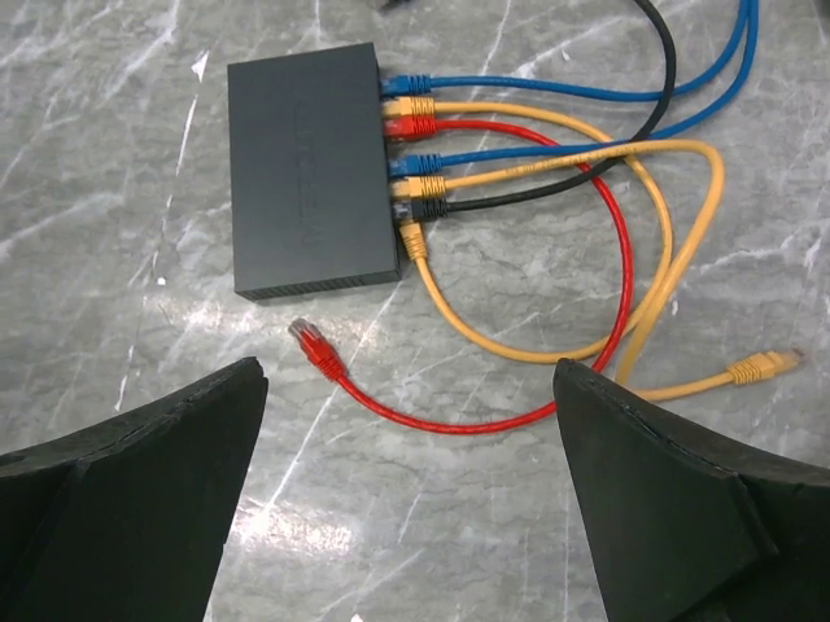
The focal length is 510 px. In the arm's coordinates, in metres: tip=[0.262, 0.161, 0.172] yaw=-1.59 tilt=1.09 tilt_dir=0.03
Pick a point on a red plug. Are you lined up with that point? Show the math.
Red plug: at (320, 353)
Going straight down, the gripper lands at: (444, 396)
Gap right in the image ~ -0.075 m
Gap up in the image ~ 0.026 m
Image right, in the arm's axes = (cos(yaw), sin(yaw)) = (cos(-1.59), sin(-1.59)) = (-0.019, -1.000)
Image up, in the arm's axes = (-sin(yaw), cos(yaw)) = (1.000, -0.019)
Move = gap right * image right + gap up * image up = -0.075 * (-0.019, -1.000) + 0.026 * (1.000, -0.019) = (0.027, 0.075) m
Goal = tip + move = (0.262, 0.161) + (0.027, 0.075) = (0.289, 0.236) m
Distance to move = sqrt(0.027**2 + 0.075**2) = 0.080 m
Lined up (within 0.02 m)? 0.080 >= 0.02, so no
